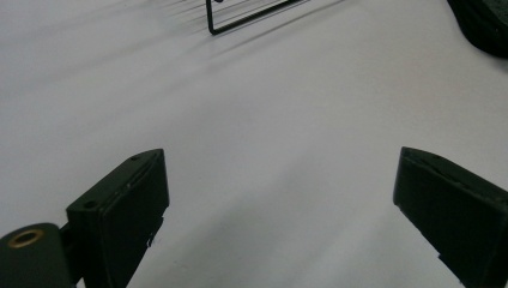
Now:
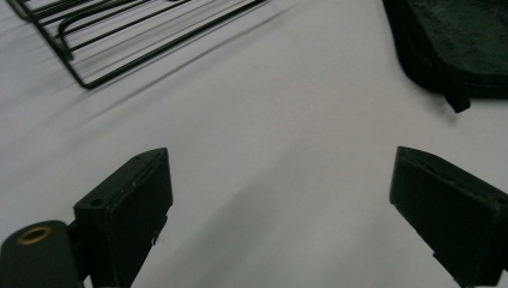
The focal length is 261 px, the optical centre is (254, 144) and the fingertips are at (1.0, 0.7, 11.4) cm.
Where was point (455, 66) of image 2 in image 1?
out of view
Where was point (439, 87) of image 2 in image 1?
[505, 50]
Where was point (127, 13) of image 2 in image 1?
out of view
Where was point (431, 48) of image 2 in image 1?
[496, 19]
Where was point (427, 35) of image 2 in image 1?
[491, 10]
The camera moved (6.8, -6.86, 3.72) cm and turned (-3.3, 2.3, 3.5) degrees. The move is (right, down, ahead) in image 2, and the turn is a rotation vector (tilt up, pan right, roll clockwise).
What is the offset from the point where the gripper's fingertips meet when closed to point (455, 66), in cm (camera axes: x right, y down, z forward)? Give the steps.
Same point in image 1: out of view, so can't triangulate
Estimated depth ≈ 20.2 cm
Right of the camera ≈ 15.8 cm
Down from the camera ≈ -6.1 cm
From the fingertips = (right, down, depth) - fingertips = (15.8, -6.1, 20.2) - (1.0, 0.7, 11.4) = (14.8, -6.8, 8.8) cm
Between the fingers? no
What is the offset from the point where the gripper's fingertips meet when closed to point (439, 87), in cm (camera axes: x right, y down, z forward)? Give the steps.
Same point in image 1: (505, 50)
Lens distortion: small
Corrected for the turn = (505, 50) rotated by (3.3, -2.3, -3.5) degrees = (485, 22)
Shift in y = 22 - 87 = -65 px
Pixels from centre = 22 - 144 = -122 px
Depth = (focal length × move down - pixels from centre × move ahead) / shift = (261 × (-6.86) - (-122) × 3.72) / (-65) = (-1790.46 - (-453.84)) / (-65) = -1336.62 / (-65) = 20.6 cm
Right of the camera = (x - centre x) × depth / focal length = (439 - 254) × 20.6 / 261 = 14.6 cm
Down from the camera = (y - centre y) × depth / focal length = (87 - 144) × 20.6 / 261 = -4.5 cm
From the fingertips = (right, down, depth) - fingertips = (14.6, -4.5, 20.6) - (1.0, 0.7, 11.4) = (13.6, -5.2, 9.2) cm
Between the fingers? no
